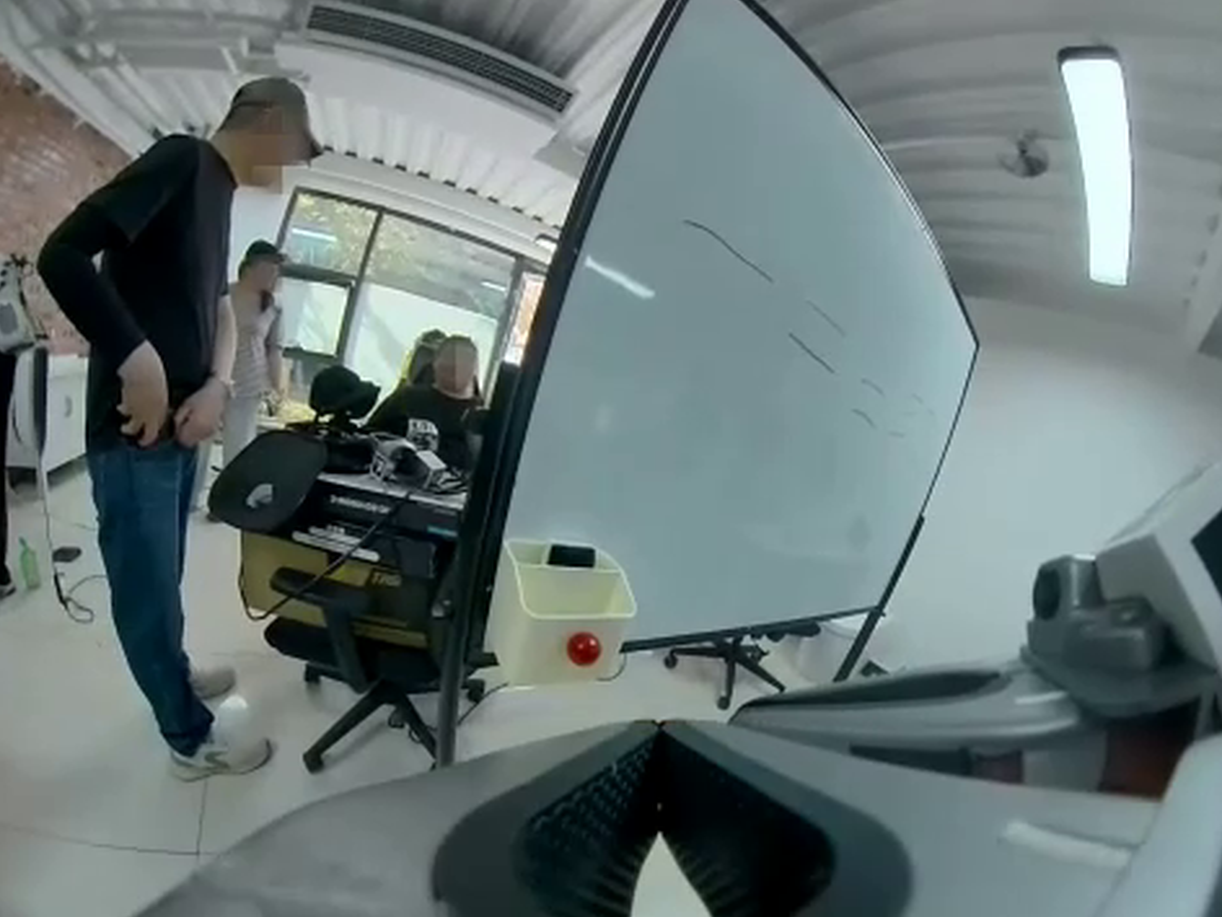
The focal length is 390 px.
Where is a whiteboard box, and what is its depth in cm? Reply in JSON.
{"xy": [534, 643], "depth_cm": 33.1}
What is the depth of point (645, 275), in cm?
35.6
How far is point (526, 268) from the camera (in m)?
3.573
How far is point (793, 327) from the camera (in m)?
0.481
